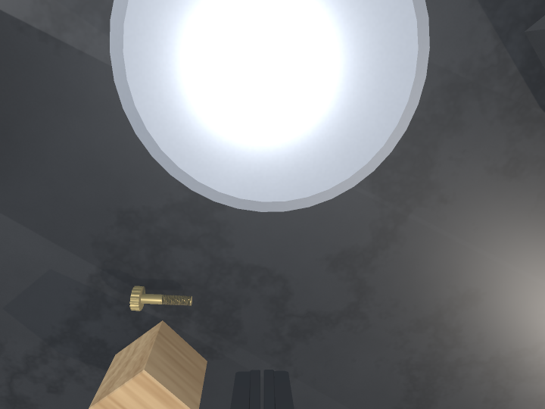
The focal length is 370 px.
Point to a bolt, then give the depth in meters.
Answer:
[155,298], 0.222 meters

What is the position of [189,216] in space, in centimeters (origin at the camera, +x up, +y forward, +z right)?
(-0.7, 21.5, -4.8)

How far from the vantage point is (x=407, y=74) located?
2.97 inches

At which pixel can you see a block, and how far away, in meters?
(154, 374), 0.203 meters

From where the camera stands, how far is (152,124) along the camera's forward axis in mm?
77

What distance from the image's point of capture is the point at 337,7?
0.07 m

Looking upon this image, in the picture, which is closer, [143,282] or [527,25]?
[527,25]

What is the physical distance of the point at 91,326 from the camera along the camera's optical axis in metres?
0.24

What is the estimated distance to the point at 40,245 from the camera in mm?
218

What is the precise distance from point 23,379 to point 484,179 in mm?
320

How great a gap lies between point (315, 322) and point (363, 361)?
48 millimetres

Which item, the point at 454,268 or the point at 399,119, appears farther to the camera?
the point at 454,268

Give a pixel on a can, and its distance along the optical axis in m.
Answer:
(269, 92), 0.076 m

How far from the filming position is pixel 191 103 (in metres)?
0.08

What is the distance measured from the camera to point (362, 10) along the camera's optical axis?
7.1 cm

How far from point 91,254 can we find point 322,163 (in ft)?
0.61

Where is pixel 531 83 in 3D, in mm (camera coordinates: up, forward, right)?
(63, 196, 136)

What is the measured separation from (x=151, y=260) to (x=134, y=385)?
0.223ft

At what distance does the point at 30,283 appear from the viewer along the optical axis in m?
0.23

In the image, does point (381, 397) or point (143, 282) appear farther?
point (381, 397)
